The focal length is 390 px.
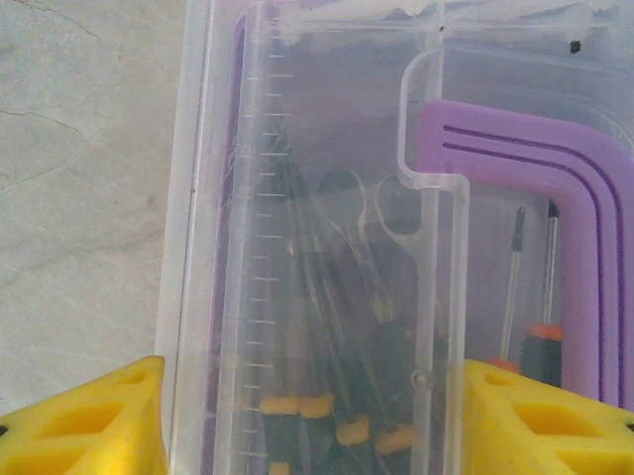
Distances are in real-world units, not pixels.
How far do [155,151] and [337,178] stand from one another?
0.100 meters

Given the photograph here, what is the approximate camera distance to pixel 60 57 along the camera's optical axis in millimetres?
204

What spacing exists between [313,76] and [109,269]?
0.154 m

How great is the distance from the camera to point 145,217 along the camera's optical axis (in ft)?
0.672

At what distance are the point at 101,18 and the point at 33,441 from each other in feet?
0.727

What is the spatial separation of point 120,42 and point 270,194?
0.379 ft

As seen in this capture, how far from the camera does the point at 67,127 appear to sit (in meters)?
0.202

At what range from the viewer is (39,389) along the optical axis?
193 millimetres

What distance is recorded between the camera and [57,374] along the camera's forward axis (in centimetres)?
19.4

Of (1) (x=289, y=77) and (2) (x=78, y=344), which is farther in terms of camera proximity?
(1) (x=289, y=77)

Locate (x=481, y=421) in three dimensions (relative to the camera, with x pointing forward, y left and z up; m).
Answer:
(0.079, -0.035, -0.038)

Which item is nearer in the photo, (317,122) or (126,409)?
(126,409)

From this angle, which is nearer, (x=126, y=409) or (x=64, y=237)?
(x=126, y=409)

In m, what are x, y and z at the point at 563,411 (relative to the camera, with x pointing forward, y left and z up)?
(0.070, -0.046, -0.031)

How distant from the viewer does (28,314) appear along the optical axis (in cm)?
19.4

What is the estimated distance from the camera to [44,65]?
202mm

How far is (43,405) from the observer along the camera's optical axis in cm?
7.1

